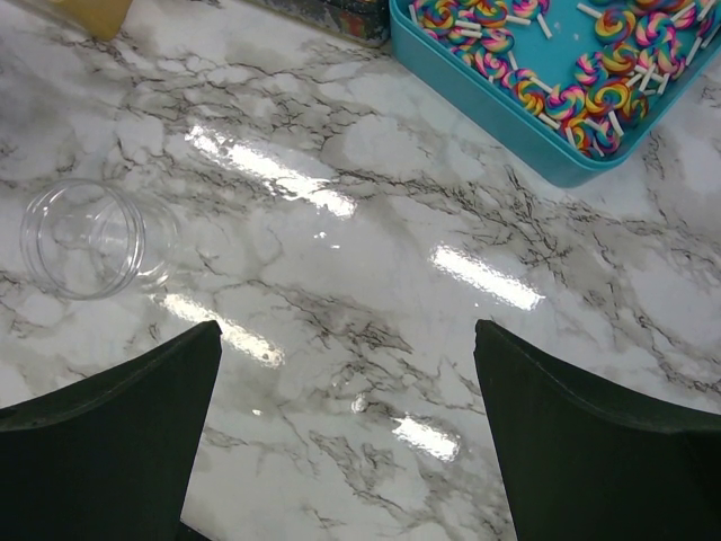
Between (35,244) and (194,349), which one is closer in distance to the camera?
(194,349)

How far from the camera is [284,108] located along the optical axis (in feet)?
1.124

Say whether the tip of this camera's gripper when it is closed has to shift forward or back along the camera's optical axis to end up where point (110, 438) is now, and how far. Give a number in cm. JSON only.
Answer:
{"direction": "back", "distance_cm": 6.4}

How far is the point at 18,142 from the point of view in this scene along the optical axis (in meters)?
0.362

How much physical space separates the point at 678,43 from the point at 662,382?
239mm

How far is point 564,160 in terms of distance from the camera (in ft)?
0.913

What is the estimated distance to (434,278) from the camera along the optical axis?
331mm

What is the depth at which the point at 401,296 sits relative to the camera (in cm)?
33.3

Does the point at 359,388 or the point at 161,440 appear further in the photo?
the point at 359,388

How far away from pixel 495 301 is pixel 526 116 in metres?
0.130

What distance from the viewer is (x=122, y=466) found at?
0.090 m

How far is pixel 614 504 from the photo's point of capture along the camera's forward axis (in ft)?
0.220

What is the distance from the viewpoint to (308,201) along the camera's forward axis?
340mm

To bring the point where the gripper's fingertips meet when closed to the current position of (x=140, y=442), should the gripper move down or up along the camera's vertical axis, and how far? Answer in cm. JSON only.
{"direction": "down", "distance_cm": 1.8}

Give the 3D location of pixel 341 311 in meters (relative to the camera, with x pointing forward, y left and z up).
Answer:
(0.337, 0.016, -0.029)

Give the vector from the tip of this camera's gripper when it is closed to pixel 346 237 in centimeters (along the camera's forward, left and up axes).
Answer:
(18.8, 0.7, 4.7)

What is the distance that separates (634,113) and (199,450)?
40.7 cm

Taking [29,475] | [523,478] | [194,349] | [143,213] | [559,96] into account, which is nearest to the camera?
[29,475]

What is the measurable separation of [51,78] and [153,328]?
224 mm

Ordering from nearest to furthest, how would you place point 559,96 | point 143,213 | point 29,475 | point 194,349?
point 29,475 → point 194,349 → point 559,96 → point 143,213

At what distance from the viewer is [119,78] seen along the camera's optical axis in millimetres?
355

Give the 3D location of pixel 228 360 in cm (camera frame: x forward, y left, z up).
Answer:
(34.5, 10.6, -6.8)

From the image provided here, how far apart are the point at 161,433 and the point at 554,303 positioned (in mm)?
288

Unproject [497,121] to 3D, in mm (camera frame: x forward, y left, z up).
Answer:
(302, -92, 104)

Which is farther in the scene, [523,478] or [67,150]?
[67,150]

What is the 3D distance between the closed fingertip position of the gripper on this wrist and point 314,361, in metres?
0.198

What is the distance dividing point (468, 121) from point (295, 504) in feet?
1.050
